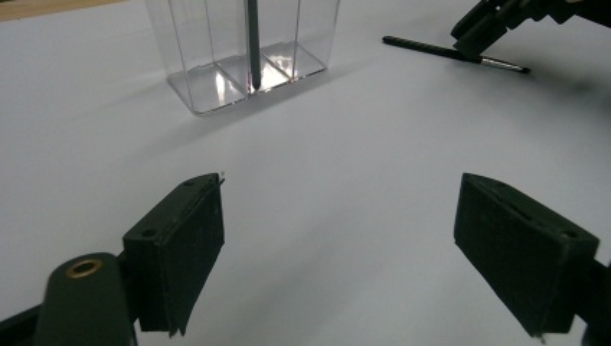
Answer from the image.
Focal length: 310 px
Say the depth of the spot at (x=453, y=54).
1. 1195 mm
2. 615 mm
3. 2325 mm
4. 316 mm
4. 316 mm
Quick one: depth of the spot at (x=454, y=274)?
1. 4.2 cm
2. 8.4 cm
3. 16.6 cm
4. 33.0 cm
3. 16.6 cm
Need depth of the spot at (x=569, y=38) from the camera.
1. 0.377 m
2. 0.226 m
1. 0.377 m
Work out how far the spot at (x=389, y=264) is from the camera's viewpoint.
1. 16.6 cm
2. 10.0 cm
1. 16.6 cm
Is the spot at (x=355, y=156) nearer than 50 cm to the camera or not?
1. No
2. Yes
2. Yes
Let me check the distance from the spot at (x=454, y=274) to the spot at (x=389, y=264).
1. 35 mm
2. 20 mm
1. 35 mm
